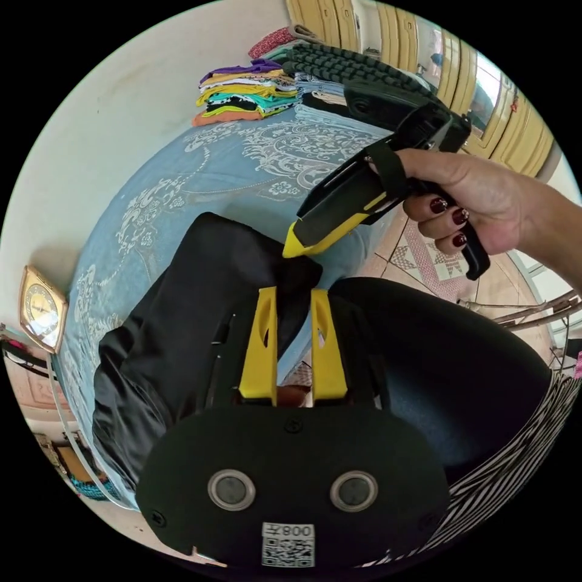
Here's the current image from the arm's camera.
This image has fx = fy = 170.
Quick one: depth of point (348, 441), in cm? 4.1 centimeters
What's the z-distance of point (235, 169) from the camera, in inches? 12.9 inches
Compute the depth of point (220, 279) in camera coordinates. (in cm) 21.6 centimeters
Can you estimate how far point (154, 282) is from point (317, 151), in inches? 17.9 inches
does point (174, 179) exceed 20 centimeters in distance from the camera yes
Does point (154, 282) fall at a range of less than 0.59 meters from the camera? yes
